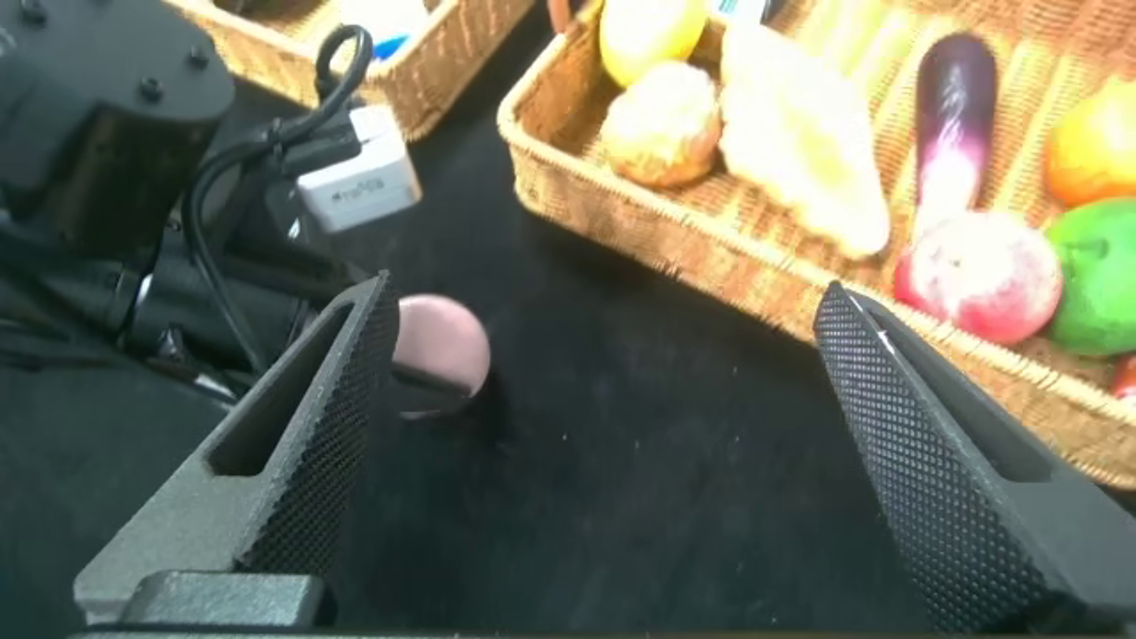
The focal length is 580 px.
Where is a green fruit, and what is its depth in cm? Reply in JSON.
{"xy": [1090, 236], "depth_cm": 28.3}
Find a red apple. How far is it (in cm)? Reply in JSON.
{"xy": [980, 267], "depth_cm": 27.3}
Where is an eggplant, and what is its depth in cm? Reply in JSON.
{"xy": [955, 91], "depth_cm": 34.3}
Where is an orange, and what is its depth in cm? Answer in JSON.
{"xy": [1090, 158], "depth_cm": 31.5}
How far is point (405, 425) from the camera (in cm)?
33.6
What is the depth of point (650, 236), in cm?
34.1
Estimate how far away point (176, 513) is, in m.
0.073
